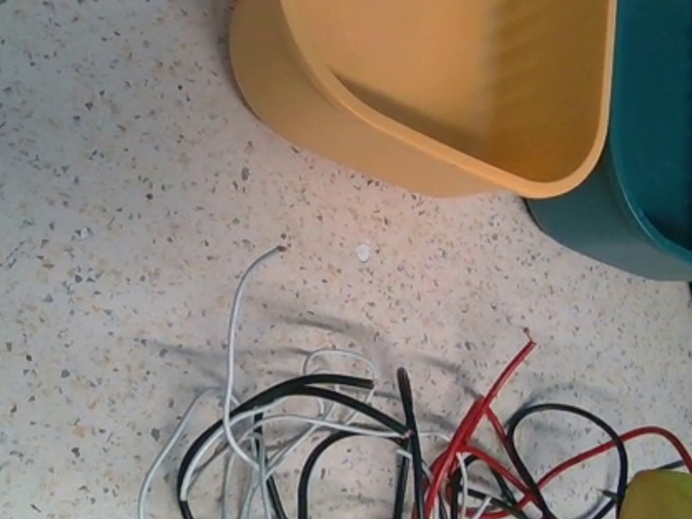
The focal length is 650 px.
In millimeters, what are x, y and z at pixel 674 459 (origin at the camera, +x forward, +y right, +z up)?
(399, 194, -119)

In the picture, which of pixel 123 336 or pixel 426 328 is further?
pixel 426 328

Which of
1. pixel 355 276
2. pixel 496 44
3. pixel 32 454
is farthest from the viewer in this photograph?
pixel 496 44

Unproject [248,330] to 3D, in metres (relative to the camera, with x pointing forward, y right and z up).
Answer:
(0.250, -0.038, -0.028)

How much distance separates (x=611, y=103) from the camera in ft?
0.944

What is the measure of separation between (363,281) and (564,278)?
13.4 cm

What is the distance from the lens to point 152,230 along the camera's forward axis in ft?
0.762

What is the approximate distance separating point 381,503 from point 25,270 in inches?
6.77

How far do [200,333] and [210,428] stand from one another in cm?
3.7

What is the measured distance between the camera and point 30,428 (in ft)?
0.658

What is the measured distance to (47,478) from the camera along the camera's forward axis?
0.662 feet

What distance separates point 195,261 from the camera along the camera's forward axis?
241 millimetres

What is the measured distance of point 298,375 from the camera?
260mm

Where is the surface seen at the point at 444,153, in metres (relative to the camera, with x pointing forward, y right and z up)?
(0.228, 0.034, 0.036)

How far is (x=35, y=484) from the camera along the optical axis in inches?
7.86

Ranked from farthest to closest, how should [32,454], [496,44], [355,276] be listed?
[496,44] > [355,276] > [32,454]

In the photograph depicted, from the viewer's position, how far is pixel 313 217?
27.3 centimetres

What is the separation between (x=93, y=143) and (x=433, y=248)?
6.29 inches

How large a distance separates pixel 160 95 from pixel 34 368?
0.358 feet

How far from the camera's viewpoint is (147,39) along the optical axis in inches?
9.43

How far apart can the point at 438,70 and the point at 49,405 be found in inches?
9.05

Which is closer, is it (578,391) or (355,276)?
(355,276)

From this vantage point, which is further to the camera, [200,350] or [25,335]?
[200,350]
